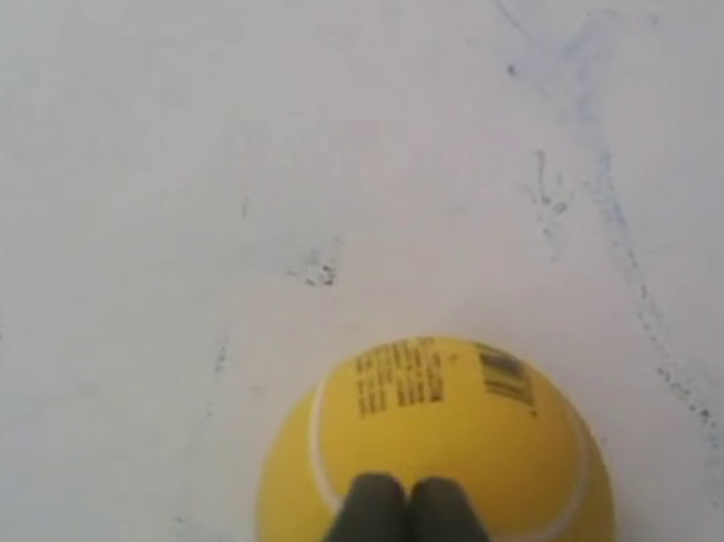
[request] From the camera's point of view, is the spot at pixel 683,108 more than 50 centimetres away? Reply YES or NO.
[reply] NO.
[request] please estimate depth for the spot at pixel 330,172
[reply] Estimated at 19.2 centimetres.
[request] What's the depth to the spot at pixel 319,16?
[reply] It's about 19.4 centimetres away.
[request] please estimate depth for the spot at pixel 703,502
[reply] 19.5 centimetres, roughly.
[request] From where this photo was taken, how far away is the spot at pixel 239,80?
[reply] That's 19.2 centimetres.
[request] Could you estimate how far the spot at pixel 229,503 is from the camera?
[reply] Depth: 18.8 centimetres.
